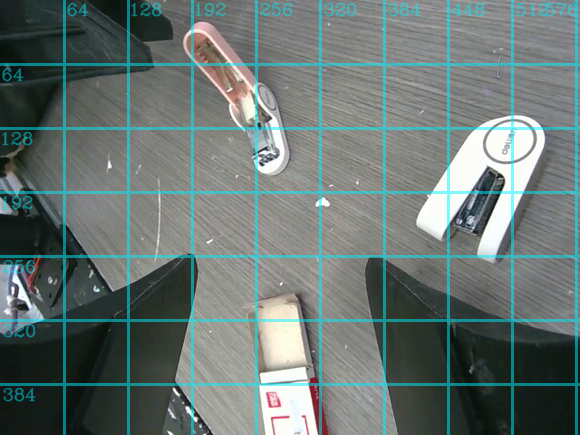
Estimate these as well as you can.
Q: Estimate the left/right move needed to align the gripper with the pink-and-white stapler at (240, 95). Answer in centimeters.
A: 3.1 left
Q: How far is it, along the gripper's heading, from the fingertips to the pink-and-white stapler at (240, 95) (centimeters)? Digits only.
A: 15.7
